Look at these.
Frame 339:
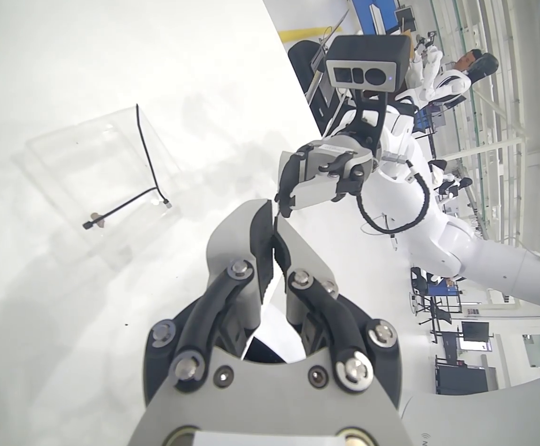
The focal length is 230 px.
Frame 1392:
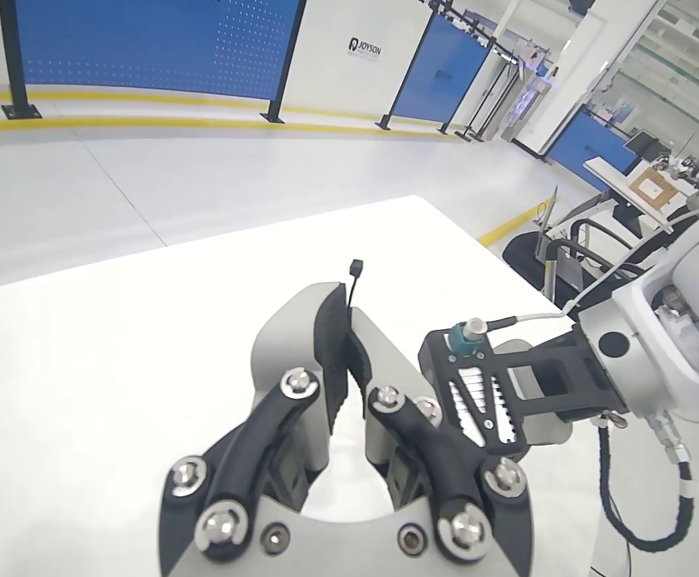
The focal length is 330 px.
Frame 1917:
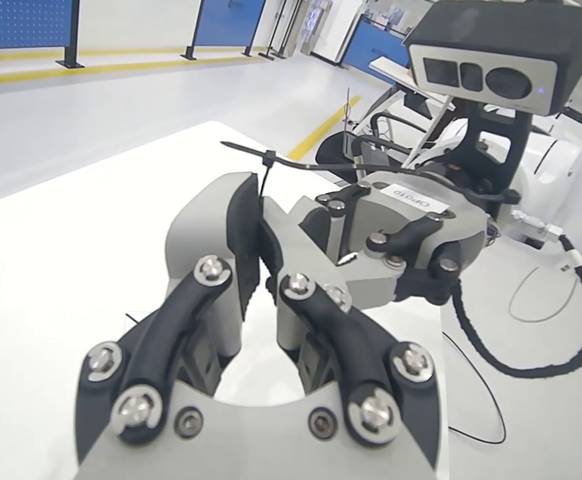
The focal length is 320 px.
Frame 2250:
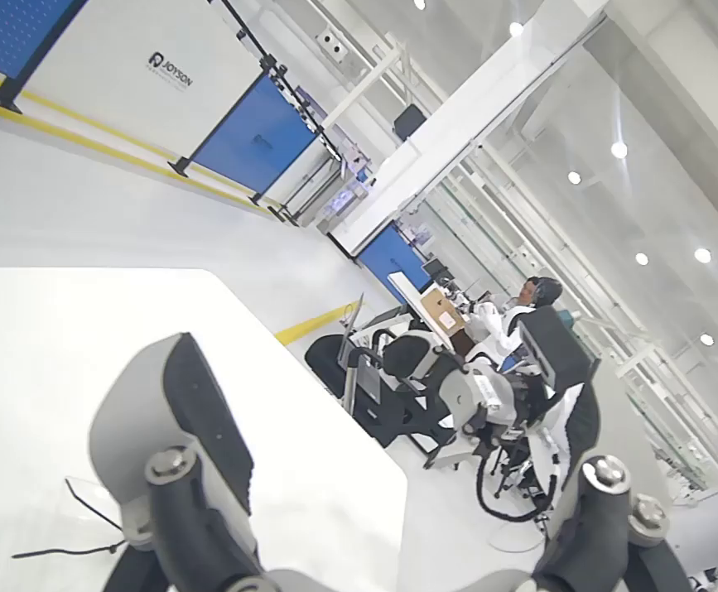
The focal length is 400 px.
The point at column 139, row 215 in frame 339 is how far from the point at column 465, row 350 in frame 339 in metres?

Approximately 7.27 m

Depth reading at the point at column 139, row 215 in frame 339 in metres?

Approximately 0.22 m

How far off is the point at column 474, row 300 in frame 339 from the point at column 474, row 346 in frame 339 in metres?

Approximately 1.05 m

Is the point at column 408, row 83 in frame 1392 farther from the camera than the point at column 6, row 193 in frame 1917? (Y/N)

Y

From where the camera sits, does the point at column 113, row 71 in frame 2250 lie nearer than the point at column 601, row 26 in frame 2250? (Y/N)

Y

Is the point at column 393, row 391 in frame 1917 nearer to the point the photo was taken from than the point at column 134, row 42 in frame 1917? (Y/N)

Y

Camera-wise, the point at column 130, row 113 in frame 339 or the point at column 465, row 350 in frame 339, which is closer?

The point at column 130, row 113 in frame 339

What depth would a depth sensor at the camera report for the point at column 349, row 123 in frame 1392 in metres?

Approximately 2.98 m

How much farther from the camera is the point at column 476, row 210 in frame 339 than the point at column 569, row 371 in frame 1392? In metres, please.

4.95 m

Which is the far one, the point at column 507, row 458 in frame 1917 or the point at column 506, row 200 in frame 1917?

The point at column 507, row 458 in frame 1917

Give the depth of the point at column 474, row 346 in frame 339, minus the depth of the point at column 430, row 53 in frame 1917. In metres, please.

4.67 m

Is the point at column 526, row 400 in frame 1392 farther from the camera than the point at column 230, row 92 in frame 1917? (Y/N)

N

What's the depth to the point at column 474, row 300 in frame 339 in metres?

Approximately 4.95 m

